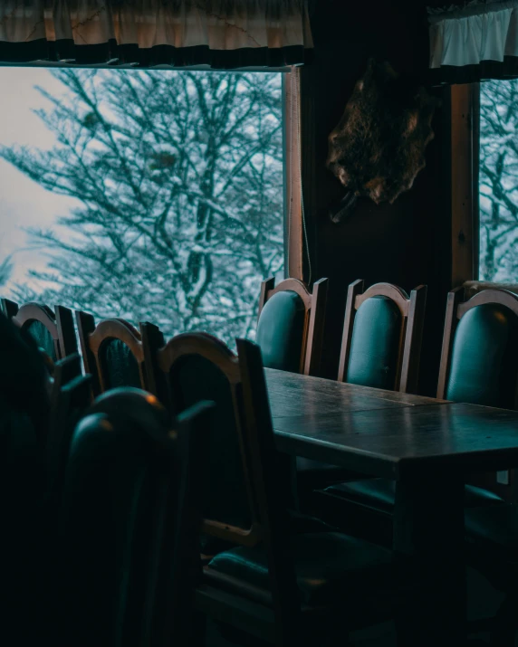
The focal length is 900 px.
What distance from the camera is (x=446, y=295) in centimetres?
470

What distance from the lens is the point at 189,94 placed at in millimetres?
4504

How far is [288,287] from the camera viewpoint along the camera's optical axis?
3646 millimetres

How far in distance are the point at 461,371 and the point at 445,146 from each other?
2.21m

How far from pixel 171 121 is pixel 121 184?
0.41 meters

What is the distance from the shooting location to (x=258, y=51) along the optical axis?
423 centimetres

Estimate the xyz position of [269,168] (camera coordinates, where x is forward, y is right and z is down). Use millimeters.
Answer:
(4637, 54, -799)

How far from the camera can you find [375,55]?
460 centimetres

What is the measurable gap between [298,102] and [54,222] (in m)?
1.34

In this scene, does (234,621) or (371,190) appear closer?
(234,621)

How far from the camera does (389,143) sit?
15.1 ft

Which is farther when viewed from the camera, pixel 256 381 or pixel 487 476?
pixel 487 476

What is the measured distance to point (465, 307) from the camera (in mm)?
2861

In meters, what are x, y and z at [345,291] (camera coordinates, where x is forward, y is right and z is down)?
(4.58, 0.44, -0.16)

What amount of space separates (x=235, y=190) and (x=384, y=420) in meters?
2.58

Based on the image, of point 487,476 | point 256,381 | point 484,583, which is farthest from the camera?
point 487,476

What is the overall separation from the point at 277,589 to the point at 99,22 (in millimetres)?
2976

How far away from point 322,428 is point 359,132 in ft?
8.92

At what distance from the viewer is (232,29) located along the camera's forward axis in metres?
4.21

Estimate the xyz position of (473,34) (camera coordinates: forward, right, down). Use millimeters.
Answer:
(4336, 1034, -1394)

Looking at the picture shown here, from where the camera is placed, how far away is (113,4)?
4.00 m

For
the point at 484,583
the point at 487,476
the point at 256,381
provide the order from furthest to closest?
the point at 487,476, the point at 484,583, the point at 256,381

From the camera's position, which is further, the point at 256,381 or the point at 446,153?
the point at 446,153
